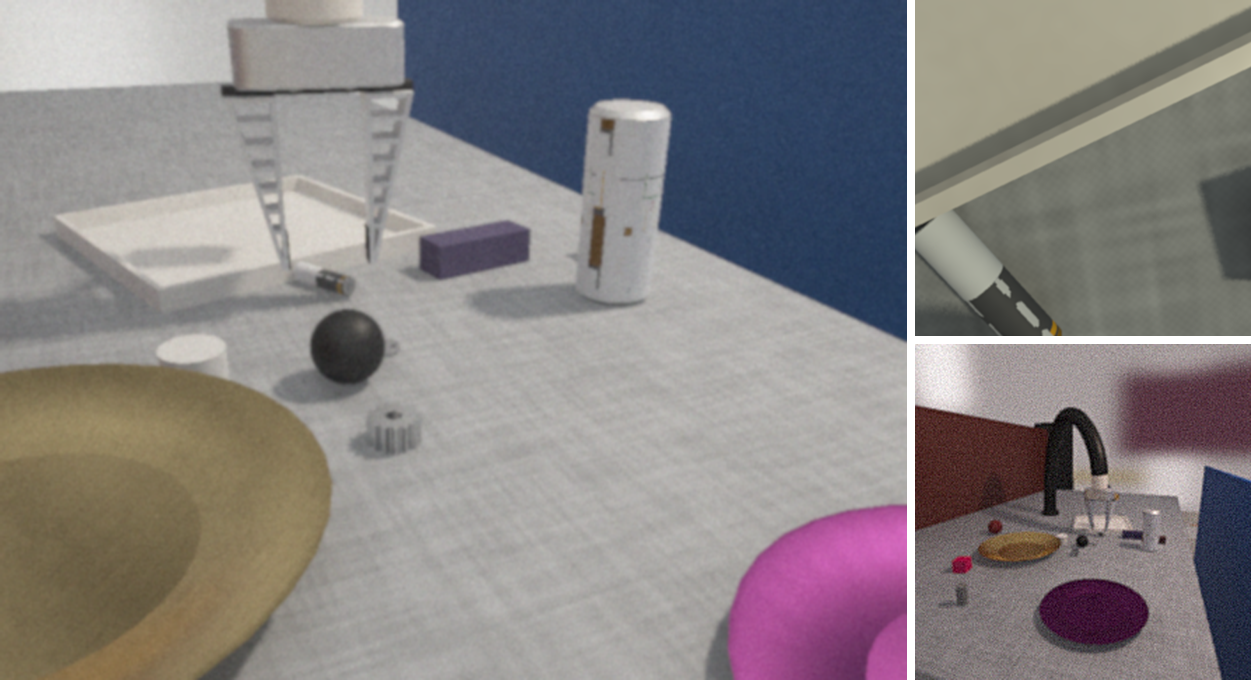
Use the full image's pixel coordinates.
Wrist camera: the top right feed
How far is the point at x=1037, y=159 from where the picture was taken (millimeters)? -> The camera is 115 millimeters from the point at x=1037, y=159.
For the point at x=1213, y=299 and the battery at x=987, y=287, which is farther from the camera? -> The farther one is the point at x=1213, y=299.
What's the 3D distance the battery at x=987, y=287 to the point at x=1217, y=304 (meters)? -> My estimate is 0.070 meters.
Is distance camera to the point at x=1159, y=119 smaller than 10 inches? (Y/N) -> Y
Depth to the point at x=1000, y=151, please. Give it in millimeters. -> 127 millimeters from the camera.
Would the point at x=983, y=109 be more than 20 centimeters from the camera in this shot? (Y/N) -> N
